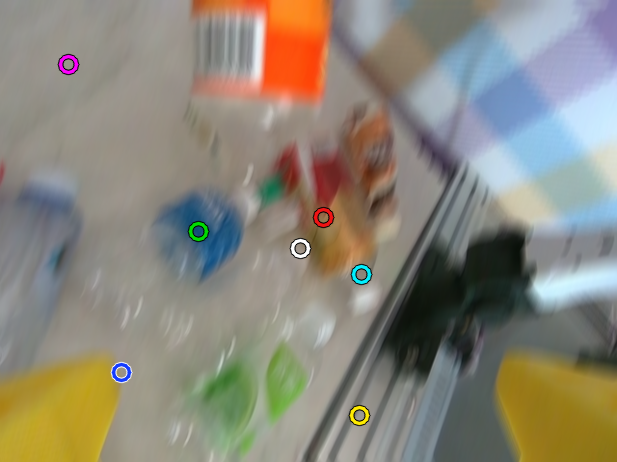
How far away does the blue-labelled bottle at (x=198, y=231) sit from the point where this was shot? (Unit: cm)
28.8

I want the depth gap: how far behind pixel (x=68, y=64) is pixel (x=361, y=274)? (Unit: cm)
11.0

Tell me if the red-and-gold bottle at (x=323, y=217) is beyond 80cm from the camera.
no

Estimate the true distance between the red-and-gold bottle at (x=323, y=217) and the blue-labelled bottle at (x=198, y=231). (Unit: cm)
13.9

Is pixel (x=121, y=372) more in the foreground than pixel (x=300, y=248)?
yes

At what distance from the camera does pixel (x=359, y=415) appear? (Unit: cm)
38.5

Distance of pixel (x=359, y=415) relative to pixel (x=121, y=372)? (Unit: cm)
23.4

